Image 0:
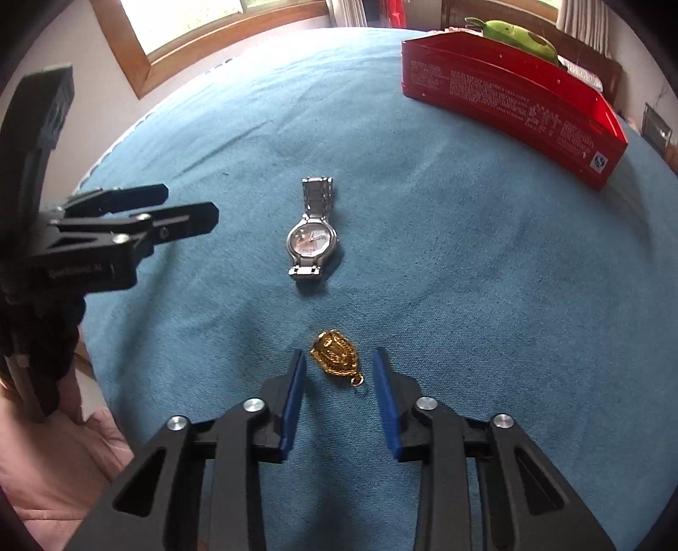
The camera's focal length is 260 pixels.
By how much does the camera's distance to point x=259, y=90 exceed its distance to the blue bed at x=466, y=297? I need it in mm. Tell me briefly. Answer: Point x=259, y=90 is farther by 155 millimetres.
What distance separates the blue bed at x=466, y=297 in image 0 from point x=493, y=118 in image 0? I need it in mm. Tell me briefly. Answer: I get 196 millimetres.
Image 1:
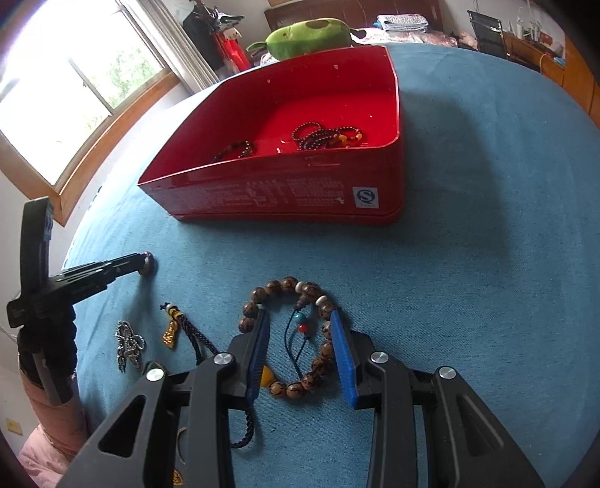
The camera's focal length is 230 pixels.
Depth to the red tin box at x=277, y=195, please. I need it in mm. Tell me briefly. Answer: About 155 millimetres.
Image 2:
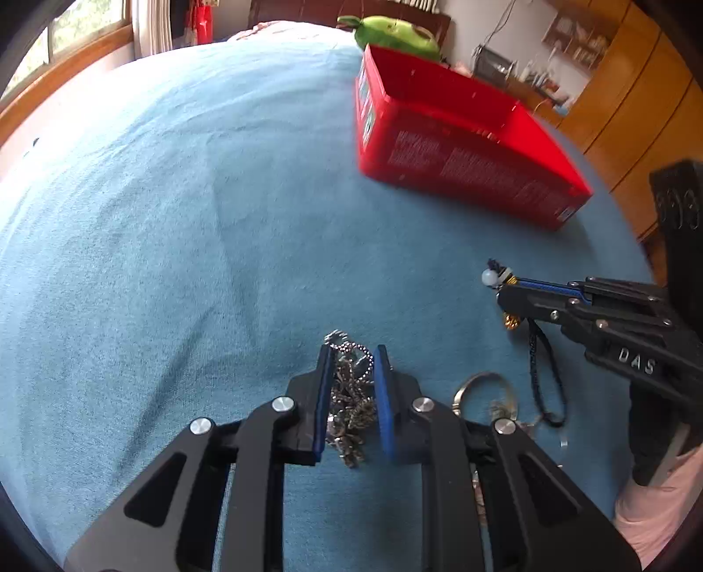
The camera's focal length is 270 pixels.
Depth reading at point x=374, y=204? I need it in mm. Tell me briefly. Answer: Its depth is about 188 millimetres.
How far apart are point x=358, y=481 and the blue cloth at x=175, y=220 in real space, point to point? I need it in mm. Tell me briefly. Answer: roughly 186 millimetres
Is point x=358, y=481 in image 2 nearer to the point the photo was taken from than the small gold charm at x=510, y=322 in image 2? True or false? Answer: True.
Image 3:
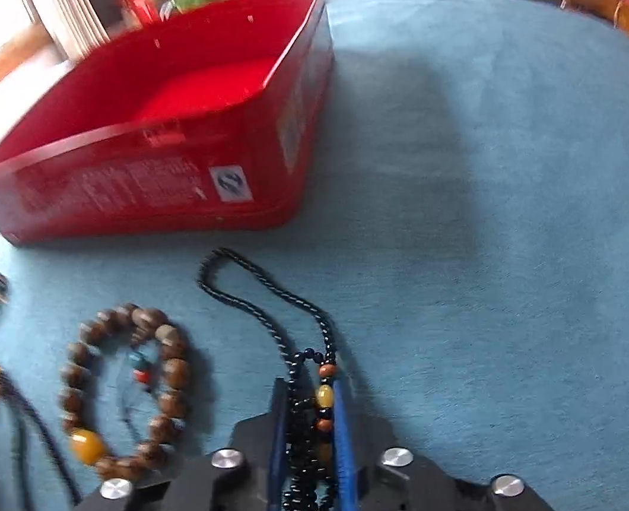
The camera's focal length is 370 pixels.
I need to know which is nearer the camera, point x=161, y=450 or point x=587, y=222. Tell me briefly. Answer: Pretty sure it's point x=161, y=450.
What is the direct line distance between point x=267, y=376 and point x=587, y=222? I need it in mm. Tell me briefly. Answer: Best guess: 173 millimetres.
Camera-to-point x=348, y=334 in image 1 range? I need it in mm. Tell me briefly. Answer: Depth: 95 millimetres.
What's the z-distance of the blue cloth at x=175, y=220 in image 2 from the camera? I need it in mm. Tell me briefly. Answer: That's 145 millimetres.
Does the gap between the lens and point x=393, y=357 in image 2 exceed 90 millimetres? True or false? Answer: True.
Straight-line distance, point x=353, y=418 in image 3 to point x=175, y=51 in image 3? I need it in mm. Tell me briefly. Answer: Roughly 362 millimetres.
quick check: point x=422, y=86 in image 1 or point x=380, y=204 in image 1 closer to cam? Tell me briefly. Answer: Point x=380, y=204 in image 1 is closer to the camera.
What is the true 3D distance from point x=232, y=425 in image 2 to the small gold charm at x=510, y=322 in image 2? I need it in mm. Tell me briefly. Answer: Close to 164 millimetres.
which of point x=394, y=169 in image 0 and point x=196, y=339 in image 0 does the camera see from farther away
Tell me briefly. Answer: Probably point x=394, y=169 in image 0.
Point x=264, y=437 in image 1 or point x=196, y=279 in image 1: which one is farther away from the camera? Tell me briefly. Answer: Point x=196, y=279 in image 1 sits farther back.
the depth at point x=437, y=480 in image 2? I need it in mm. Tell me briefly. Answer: 50 millimetres from the camera.
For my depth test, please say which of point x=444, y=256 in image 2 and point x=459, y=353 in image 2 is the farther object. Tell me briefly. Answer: Looks like point x=444, y=256 in image 2.
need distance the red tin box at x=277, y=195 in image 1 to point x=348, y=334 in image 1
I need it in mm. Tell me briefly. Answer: approx 103 millimetres
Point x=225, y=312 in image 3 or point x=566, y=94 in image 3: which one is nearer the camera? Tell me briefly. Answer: Pretty sure it's point x=225, y=312 in image 3.
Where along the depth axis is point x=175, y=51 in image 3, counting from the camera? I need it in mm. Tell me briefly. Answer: Around 307 millimetres.
